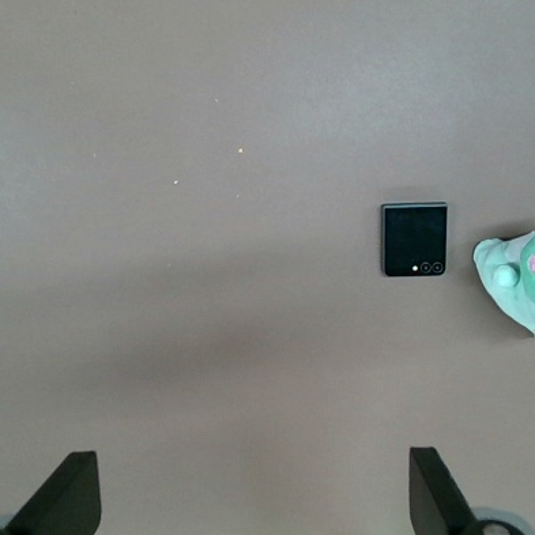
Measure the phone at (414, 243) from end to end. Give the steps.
True size ≈ 8.3 cm
Edge pixels: (414, 203), (414, 275)
Size in pixels = 275 − 203 = 72 px
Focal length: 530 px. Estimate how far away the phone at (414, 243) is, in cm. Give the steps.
Depth = focal length × true size ÷ size in pixels = 530 × 8.3 ÷ 72 = 61.1 cm
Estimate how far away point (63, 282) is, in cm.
63.7
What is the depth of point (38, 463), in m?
0.685
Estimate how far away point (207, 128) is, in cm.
59.5
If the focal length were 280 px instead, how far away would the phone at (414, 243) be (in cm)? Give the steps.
Depth = focal length × true size ÷ size in pixels = 280 × 8.3 ÷ 72 = 32.3 cm
